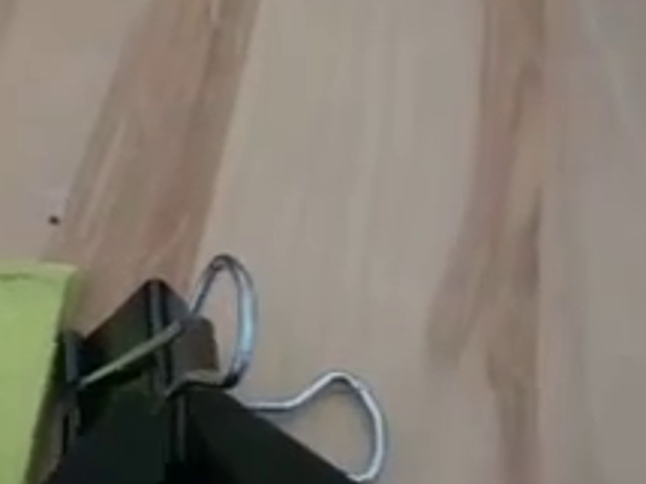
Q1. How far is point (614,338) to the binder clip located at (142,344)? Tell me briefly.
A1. Estimated: 61 millimeters.

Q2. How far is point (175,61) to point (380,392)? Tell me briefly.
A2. Estimated: 72 millimeters.

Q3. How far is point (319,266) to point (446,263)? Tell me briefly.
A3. Estimated: 17 millimeters.

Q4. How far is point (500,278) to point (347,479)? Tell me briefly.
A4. Estimated: 68 millimeters.

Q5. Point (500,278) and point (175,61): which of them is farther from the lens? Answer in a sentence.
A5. Point (175,61) is further.

